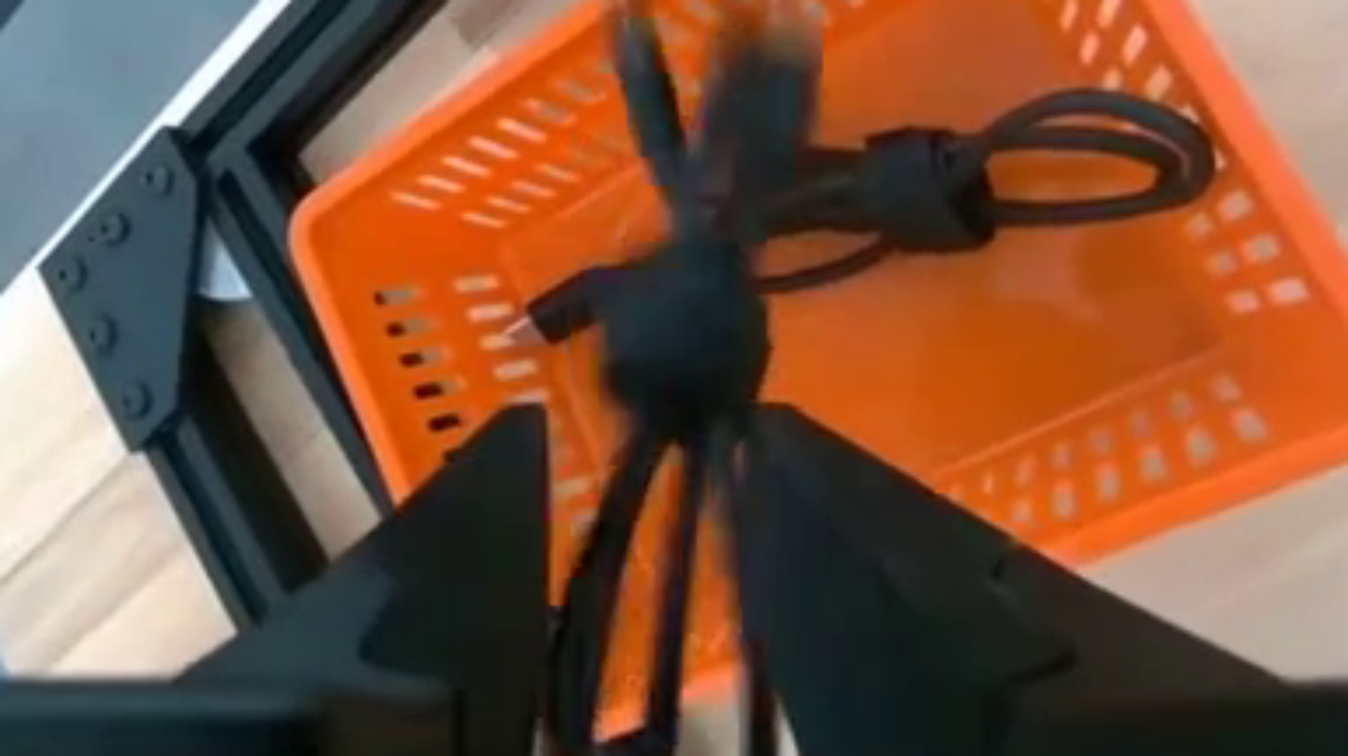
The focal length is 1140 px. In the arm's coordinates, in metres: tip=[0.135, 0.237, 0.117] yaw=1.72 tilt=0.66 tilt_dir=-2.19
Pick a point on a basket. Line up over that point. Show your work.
Basket: at (474, 222)
Spot straight below the gripper: (929, 413)
Gap right in the picture ≈ -0.093 m
Gap up in the picture ≈ 0.041 m
Picture right, in the arm's axes = (cos(yaw), sin(yaw)) = (cos(1.72), sin(1.72)) = (-0.149, 0.989)
Picture up, in the arm's axes = (-sin(yaw), cos(yaw)) = (-0.989, -0.149)
Move = gap right · picture right + gap up · picture up = -0.093 · (-0.149, 0.989) + 0.041 · (-0.989, -0.149) = (-0.027, -0.098) m
Target = tip + move = (0.135, 0.237) + (-0.027, -0.098) = (0.108, 0.139) m
Distance to move = √((-0.027)² + (-0.098)²) = 0.102 m
Already lined up (within 0.02 m)? 0.102 ≥ 0.02, so no
